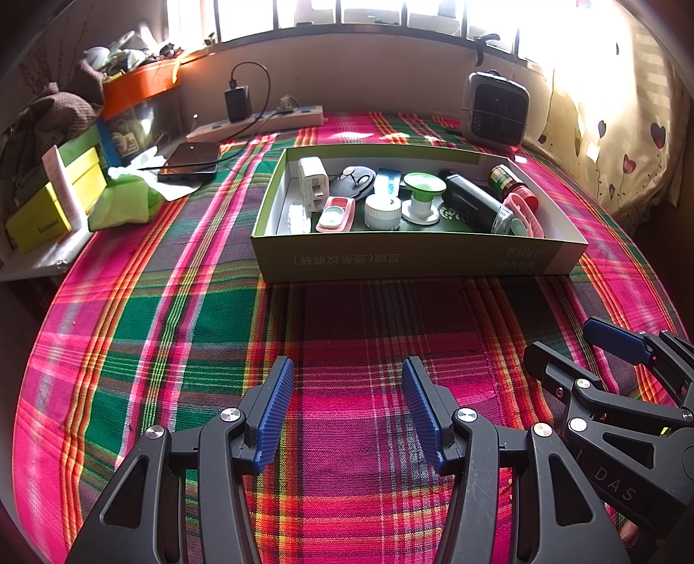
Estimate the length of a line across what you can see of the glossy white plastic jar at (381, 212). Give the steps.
Actual size ≈ 2.6 cm
Endpoints: (364, 212), (401, 212)
Size in the image = 401 − 364 = 37 px
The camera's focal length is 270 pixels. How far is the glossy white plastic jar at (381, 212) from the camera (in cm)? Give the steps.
Distance = focal length × actual size ÷ size in the image = 270 × 2.6 ÷ 37 = 19.0 cm
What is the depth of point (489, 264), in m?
0.155
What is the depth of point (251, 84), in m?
0.436
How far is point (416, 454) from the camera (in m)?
0.099
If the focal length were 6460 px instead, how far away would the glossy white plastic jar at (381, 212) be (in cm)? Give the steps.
Distance = focal length × actual size ÷ size in the image = 6460 × 2.6 ÷ 37 = 453.9 cm
